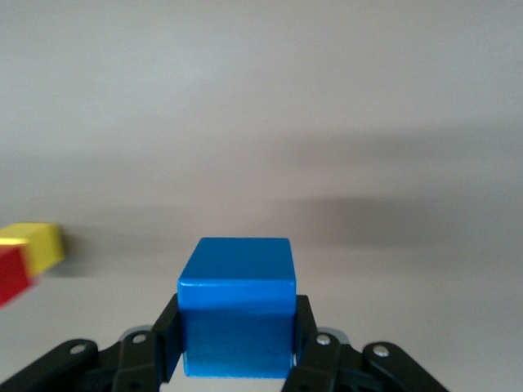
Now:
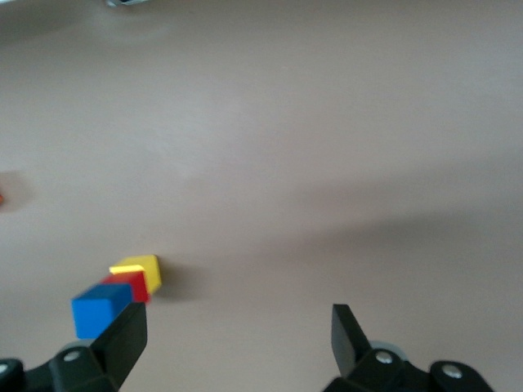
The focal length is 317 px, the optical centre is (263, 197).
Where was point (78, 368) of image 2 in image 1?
on the gripper
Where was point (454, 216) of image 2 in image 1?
[434, 226]
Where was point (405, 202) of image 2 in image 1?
[374, 199]
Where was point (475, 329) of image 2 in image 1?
[428, 358]
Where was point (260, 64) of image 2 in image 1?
out of view
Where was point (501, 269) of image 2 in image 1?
[476, 296]
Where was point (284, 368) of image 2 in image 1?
hidden
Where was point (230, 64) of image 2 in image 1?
out of view
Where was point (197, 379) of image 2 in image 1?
hidden
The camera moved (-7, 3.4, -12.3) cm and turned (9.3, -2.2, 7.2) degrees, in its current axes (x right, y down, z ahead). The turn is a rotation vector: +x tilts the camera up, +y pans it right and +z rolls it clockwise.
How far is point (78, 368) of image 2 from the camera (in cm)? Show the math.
In image 1: it moves with the camera, so can't triangulate
Depth ≈ 10.0 cm
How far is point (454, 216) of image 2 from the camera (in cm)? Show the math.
In image 1: (434, 226)
Lens distortion: small
With the camera's turn undone = (434, 226) rotated by (-9.3, 2.2, -7.2) degrees = (460, 256)
Shift in y = 256 − 216 = 40 px
Pixels from centre = 256 − 197 = 59 px
Depth = (focal length × move down − pixels from centre × move ahead) / shift = (317 × 3.4 − 59 × (-12.3)) / 40 = (1077.8 − (-725.7)) / 40 = 1803.5 / 40 = 45.1 cm
